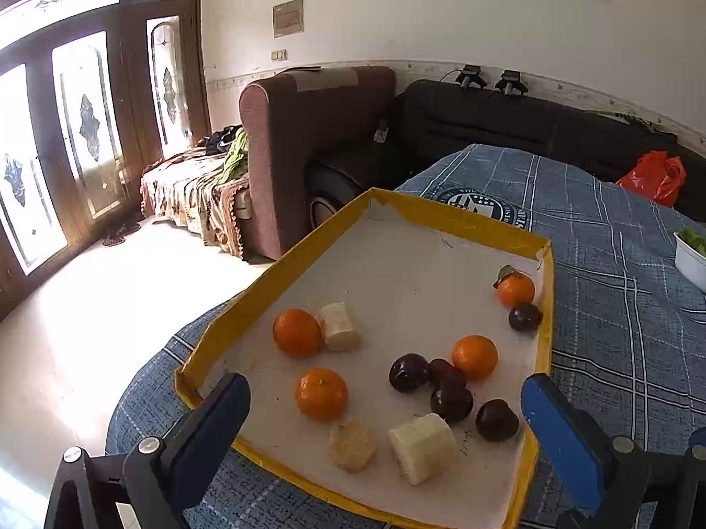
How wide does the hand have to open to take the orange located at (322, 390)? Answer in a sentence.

To grasp the orange located at (322, 390), the gripper must open about 3.4 centimetres.

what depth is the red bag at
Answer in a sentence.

By my estimate, the red bag is 82.9 centimetres from the camera.

